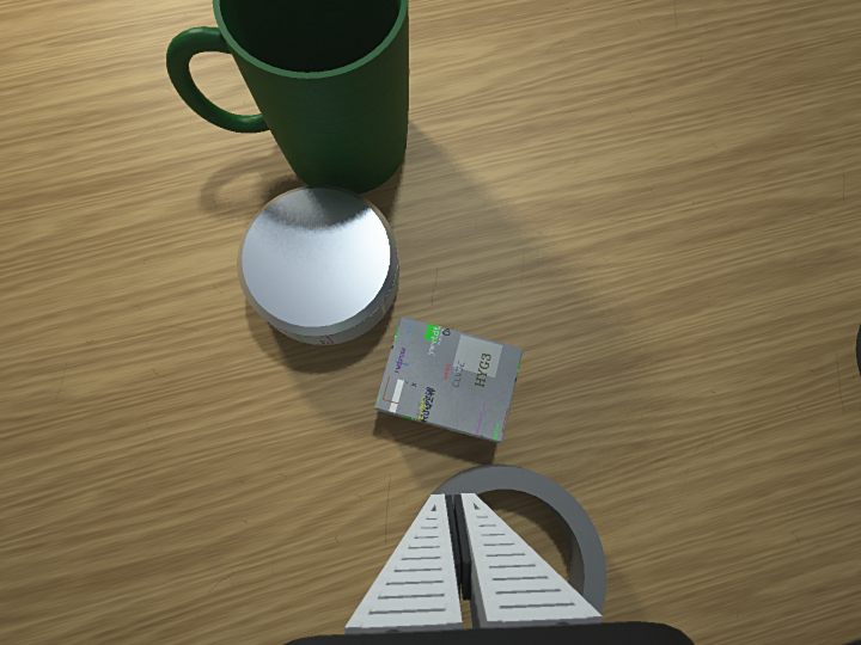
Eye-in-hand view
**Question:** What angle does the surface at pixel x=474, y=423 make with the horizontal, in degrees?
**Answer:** 0

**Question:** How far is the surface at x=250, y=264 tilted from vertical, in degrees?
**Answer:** 90

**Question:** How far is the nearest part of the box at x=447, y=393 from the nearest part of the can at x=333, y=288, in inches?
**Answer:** 0.4

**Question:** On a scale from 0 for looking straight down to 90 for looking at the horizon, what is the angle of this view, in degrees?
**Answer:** 13

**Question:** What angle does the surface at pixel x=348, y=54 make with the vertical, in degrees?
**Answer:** 2

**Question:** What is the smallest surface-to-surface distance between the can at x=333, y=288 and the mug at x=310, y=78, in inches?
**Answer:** 0.3

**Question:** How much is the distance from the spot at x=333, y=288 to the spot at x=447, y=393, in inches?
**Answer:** 3.2

